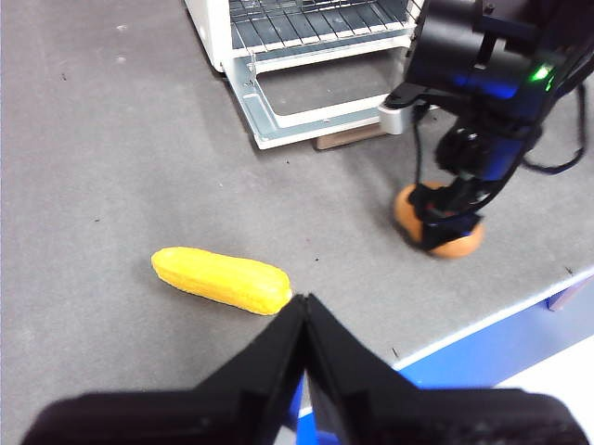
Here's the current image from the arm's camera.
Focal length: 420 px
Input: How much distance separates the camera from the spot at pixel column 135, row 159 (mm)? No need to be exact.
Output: 490
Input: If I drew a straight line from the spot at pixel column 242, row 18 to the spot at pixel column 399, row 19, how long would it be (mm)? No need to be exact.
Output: 223
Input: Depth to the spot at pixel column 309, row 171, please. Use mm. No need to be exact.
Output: 497
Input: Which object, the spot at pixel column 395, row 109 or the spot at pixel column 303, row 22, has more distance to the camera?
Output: spot at pixel column 303, row 22
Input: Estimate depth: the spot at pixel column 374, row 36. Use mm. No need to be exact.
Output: 582
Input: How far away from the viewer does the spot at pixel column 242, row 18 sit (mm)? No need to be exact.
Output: 518
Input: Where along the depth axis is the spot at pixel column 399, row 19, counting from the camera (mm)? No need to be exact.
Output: 591
